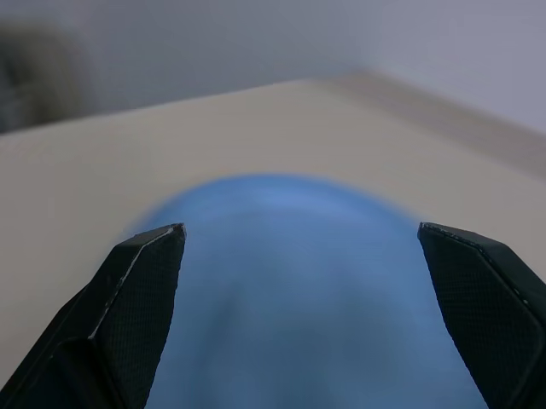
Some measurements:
- How do the spot at pixel 148,233 and the spot at pixel 516,371 compare, which is closer to the camera?
- the spot at pixel 516,371
- For this photo, is the spot at pixel 255,204 or the spot at pixel 115,261 closer to the camera?
- the spot at pixel 115,261
- What's farther from the viewpoint: the spot at pixel 165,213 or the spot at pixel 182,228?
- the spot at pixel 165,213
- From the spot at pixel 115,261, how far is the spot at pixel 255,204? Roughly is fine.
- 15 cm
- distance from camera to the spot at pixel 162,251? Roughly is fine.
- 9 cm
- Report the point-to-point distance between the spot at pixel 162,251 and the spot at pixel 165,213. Roughly is fine.
- 12 cm
- How far does the spot at pixel 182,228 sit from the spot at pixel 516,371? Roughly is fine.
- 9 cm
